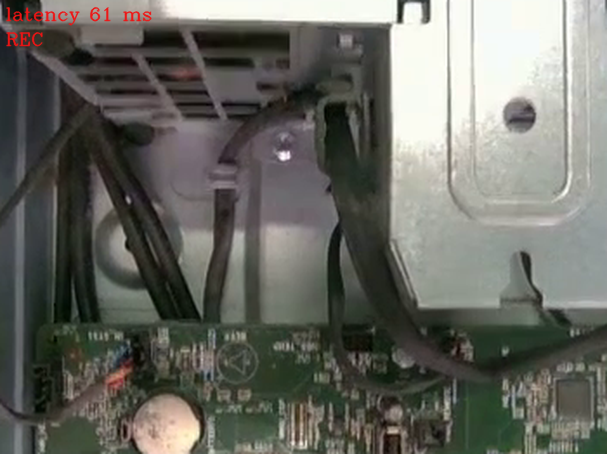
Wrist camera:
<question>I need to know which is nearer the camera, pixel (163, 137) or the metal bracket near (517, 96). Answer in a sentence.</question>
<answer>Measured from the camera, the closer of pixel (163, 137) and the metal bracket near (517, 96) is the metal bracket near (517, 96).</answer>
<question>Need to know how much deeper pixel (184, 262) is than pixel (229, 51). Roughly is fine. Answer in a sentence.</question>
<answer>Pixel (184, 262) is farther from the camera than pixel (229, 51) by 76 mm.</answer>
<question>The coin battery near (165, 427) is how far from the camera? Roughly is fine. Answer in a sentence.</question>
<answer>The coin battery near (165, 427) appears at a camera distance of 200 mm.</answer>
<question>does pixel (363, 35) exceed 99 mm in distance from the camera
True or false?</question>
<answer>True</answer>
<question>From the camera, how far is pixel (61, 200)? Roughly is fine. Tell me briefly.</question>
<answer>From the lens, pixel (61, 200) is about 225 mm away.</answer>
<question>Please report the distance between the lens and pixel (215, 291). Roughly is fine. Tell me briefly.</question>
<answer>The camera depth at pixel (215, 291) is 221 mm.</answer>
